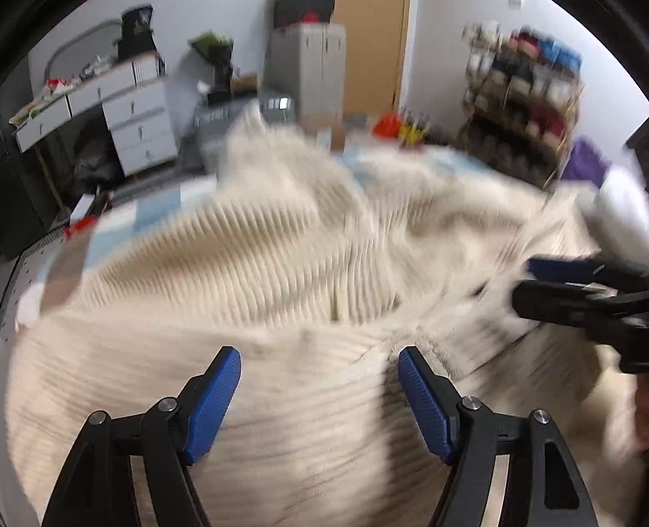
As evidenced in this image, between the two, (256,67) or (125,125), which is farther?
(256,67)

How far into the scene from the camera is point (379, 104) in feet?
5.386

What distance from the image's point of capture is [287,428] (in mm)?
83

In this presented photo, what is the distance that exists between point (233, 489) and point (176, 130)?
4.726 feet

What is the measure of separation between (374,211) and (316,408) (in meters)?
0.125

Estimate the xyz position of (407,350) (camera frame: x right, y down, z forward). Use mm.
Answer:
(33, 34, 99)

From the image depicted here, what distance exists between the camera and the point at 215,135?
0.909 m

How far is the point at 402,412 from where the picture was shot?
0.089 metres

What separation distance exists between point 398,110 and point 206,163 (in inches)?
55.78

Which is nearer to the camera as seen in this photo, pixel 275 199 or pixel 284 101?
pixel 275 199

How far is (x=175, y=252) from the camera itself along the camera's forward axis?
0.132 metres

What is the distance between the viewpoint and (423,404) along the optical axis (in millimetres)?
75

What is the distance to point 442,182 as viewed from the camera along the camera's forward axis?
0.591 ft

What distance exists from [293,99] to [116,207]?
0.974 m

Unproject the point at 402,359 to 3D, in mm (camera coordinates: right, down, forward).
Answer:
(32, 39, 101)

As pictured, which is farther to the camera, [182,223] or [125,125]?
[125,125]

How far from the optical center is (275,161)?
169 millimetres

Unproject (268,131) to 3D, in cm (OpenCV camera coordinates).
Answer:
(-4.2, -10.0, 18.2)

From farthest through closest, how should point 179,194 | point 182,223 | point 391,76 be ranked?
point 391,76 → point 179,194 → point 182,223

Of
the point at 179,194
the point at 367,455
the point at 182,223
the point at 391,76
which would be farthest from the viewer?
the point at 391,76

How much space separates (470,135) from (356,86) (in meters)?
0.842

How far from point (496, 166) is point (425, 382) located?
1353mm

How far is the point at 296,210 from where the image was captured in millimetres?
153
